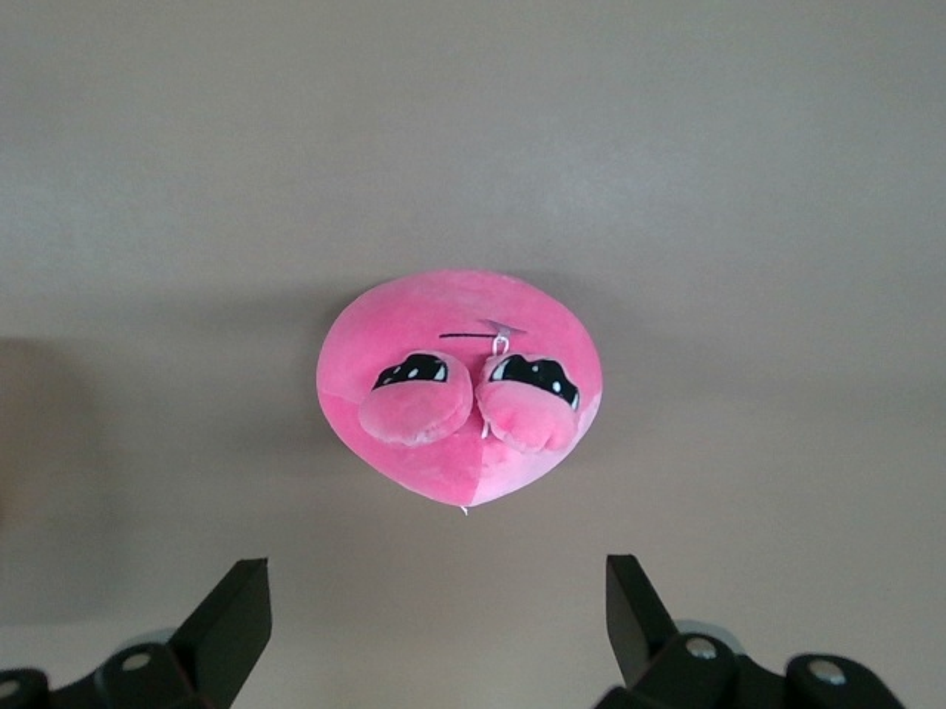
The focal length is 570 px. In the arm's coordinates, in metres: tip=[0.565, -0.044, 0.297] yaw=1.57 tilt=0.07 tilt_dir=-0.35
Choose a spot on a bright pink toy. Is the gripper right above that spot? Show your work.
Bright pink toy: at (458, 377)
Going straight down, the gripper lands at: (458, 433)
Error right in the image ≈ 0.000 m
Error up in the image ≈ 0.026 m
Image right, in the arm's axes = (cos(yaw), sin(yaw)) = (cos(1.57), sin(1.57)) = (0.001, 1.000)
Image up, in the arm's axes = (-sin(yaw), cos(yaw)) = (-1.000, 0.001)
Move = error right × image right + error up × image up = 0.000 × (0.001, 1.000) + 0.026 × (-1.000, 0.001) = (-0.026, 0.000) m
Goal = tip + move = (0.565, -0.044) + (-0.026, 0.000) = (0.539, -0.044) m
Distance to move = √((-0.026)² + 0.000²) = 0.026 m
Lined up (within 0.02 m)? 0.026 ≥ 0.02, so no
